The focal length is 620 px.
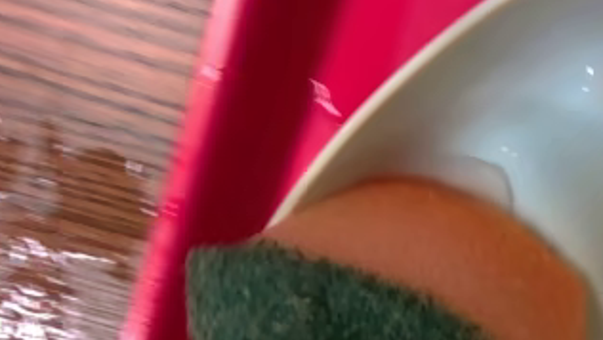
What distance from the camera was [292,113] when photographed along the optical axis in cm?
9.5

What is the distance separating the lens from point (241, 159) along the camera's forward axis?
9.1 cm

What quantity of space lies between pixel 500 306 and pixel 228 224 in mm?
41

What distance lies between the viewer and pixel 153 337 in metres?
0.091

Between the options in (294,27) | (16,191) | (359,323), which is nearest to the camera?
(359,323)

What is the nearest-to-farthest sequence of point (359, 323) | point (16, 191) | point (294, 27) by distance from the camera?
point (359, 323) < point (294, 27) < point (16, 191)

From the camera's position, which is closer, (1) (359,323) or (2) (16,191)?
(1) (359,323)

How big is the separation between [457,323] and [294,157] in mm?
39

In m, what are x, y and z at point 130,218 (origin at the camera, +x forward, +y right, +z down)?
(0.107, -0.029, 0.008)

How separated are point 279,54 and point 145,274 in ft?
0.151

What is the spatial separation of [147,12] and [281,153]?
3.2 cm

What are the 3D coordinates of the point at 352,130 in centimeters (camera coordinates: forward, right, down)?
(9.4, 0.8, -0.6)

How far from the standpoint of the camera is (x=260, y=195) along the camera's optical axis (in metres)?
0.097

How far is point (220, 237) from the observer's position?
9.4cm

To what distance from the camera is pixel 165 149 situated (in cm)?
10.4

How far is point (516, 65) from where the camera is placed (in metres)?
0.086

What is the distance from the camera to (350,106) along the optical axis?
3.79 inches

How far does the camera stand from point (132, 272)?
10.8 centimetres

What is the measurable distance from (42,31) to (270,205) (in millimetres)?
48

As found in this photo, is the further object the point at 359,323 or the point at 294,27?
the point at 294,27

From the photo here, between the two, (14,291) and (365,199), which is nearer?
(365,199)

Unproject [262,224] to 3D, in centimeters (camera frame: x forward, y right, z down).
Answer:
(10.0, -0.6, 0.9)
